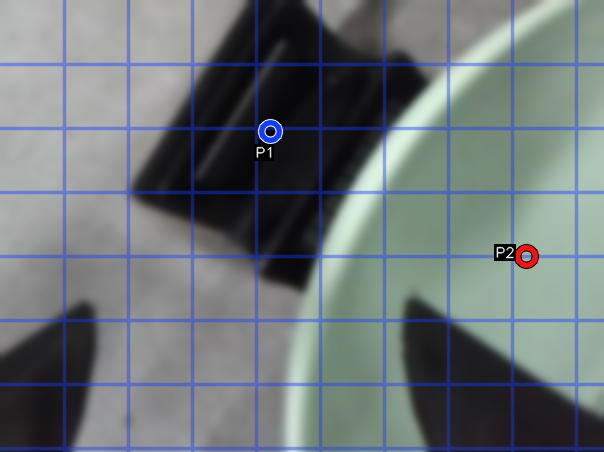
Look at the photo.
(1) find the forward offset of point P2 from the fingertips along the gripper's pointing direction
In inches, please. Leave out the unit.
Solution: 2.7
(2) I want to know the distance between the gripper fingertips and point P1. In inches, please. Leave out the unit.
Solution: 8.1
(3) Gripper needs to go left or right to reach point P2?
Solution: right
